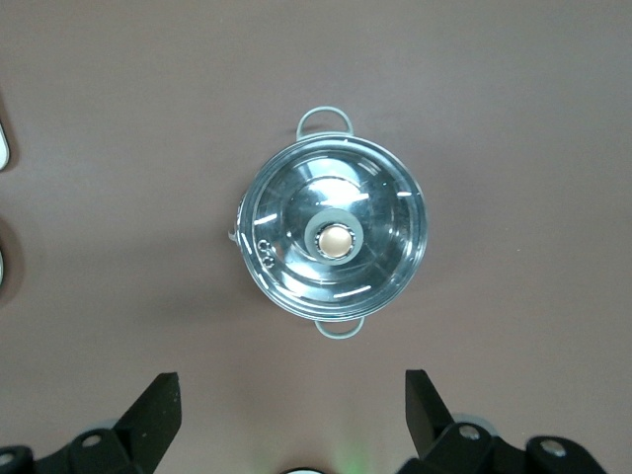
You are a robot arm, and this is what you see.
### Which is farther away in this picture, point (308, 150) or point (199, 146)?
point (199, 146)

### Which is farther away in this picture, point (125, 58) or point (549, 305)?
point (549, 305)

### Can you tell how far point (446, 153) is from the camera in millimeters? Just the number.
598

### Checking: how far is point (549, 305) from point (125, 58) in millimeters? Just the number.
787

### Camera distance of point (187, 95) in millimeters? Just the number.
575

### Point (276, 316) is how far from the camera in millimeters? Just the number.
646

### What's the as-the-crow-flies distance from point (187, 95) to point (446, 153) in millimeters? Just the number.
409

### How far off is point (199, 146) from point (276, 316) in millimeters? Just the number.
301

